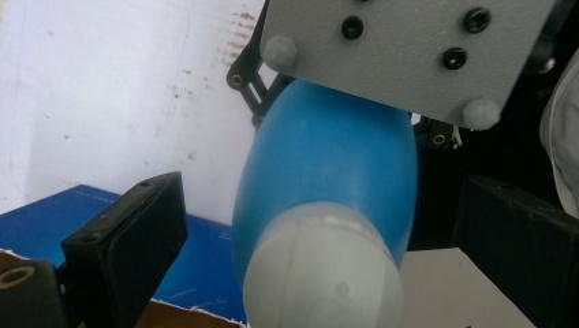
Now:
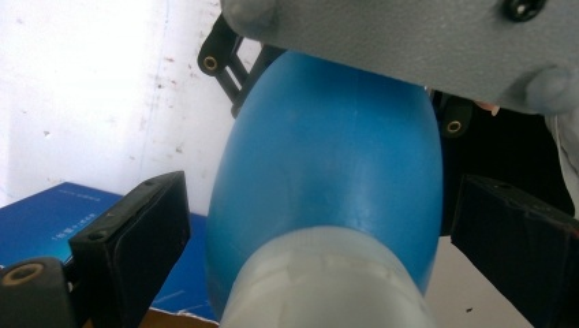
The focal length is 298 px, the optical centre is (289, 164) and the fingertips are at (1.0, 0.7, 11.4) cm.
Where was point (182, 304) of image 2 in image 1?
[194, 300]
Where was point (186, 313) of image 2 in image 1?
[198, 309]
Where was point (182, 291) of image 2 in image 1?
[194, 289]
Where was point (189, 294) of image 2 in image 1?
[200, 291]
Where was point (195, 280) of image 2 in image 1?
[205, 279]
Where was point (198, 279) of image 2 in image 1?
[207, 277]
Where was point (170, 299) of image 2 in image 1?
[183, 296]
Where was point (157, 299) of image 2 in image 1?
[170, 296]
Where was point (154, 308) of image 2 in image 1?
[171, 304]
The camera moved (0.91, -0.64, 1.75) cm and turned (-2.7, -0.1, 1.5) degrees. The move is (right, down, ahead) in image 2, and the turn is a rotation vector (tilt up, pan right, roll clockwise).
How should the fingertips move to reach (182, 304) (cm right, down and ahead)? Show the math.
Same point in image 1: (194, 300)
Lens distortion: small
With the camera's turn undone = (194, 300) rotated by (2.7, 0.1, -1.5) degrees = (200, 286)
Shift in x = 200 - 182 = 18 px
Pixels from centre = 200 - 289 = -89 px
Depth = (focal length · move right - pixels from centre · move ahead) / shift = (298 · 0.91 - (-89) · 1.75) / 18 = (271.18 - (-155.75)) / 18 = 426.93 / 18 = 23.7 cm
Right of the camera ≈ -8.7 cm
Down from the camera ≈ 11.2 cm
From the fingertips = (right, down, depth) - fingertips = (-8.7, 11.2, 23.7) - (1.0, 0.7, 11.4) = (-9.7, 10.5, 12.3) cm
If I closed now, would that point be between the fingertips? no
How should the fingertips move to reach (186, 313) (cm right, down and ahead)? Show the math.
Same point in image 1: (198, 309)
Lens distortion: small
With the camera's turn undone = (198, 309) rotated by (2.7, 0.1, -1.5) degrees = (204, 294)
Shift in y = 294 - 313 = -19 px
Pixels from centre = 294 - 164 = 130 px
Depth = (focal length · move down - pixels from centre · move ahead) / shift = (298 · (-0.64) - 130 · 1.75) / (-19) = (-190.72 - 227.5) / (-19) = -418.22 / (-19) = 22.0 cm
Right of the camera ≈ -7.8 cm
Down from the camera ≈ 11.1 cm
From the fingertips = (right, down, depth) - fingertips = (-7.8, 11.1, 22.0) - (1.0, 0.7, 11.4) = (-8.8, 10.4, 10.6) cm
If I closed now, would that point be between the fingertips? no
